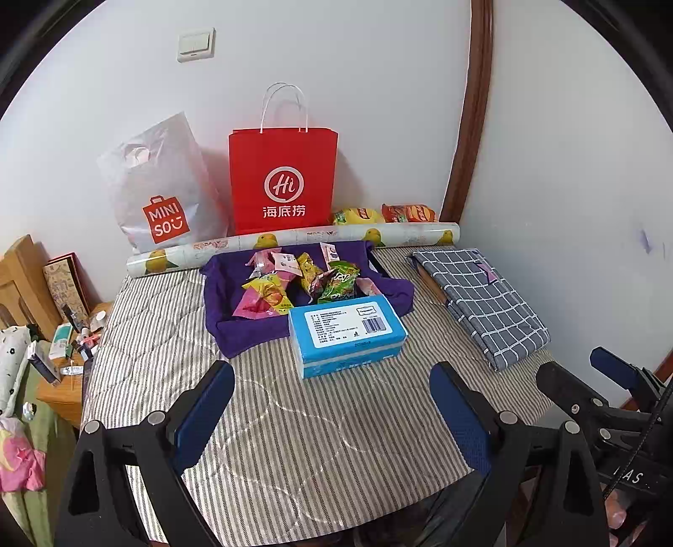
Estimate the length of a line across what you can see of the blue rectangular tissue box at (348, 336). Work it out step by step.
True size ≈ 9.9 cm
Edges: (341, 301), (355, 366)
Size in the image = √((355 − 341)² + (366 − 301)²) = 66 px
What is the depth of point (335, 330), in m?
0.35
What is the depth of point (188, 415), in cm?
7.0
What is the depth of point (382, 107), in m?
0.56
